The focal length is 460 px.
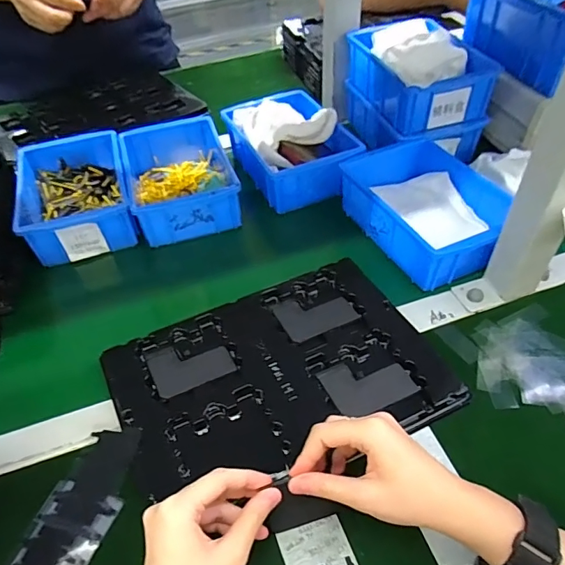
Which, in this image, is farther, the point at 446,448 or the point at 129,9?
the point at 129,9

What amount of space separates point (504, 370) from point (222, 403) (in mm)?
278

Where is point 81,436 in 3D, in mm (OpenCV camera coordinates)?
(-191, 147, 418)

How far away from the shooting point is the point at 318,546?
33.4 centimetres

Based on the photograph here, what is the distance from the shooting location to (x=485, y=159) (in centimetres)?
67.5

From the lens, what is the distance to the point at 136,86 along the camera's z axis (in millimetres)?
980

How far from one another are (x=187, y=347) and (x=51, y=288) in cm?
25.3

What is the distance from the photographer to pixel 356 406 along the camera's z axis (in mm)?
406

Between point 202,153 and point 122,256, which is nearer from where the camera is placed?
point 122,256

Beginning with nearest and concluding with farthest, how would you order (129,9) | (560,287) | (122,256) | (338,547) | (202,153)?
(338,547) → (560,287) → (122,256) → (202,153) → (129,9)

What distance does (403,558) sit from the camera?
1.054 feet

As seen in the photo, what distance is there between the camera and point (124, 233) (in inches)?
24.30

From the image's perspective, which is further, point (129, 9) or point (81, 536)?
point (129, 9)

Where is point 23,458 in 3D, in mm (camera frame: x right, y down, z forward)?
(-240, 164, 404)

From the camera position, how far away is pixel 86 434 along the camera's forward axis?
418 millimetres

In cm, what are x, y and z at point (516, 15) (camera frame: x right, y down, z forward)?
(29.8, -33.0, 65.5)

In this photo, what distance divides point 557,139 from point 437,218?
22.1cm

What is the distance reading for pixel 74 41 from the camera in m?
0.954

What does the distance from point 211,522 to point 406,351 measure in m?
0.244

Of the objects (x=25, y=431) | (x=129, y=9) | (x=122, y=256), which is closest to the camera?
(x=25, y=431)

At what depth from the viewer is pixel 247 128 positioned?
0.705 m

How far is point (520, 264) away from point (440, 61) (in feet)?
1.127

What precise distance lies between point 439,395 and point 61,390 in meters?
0.509
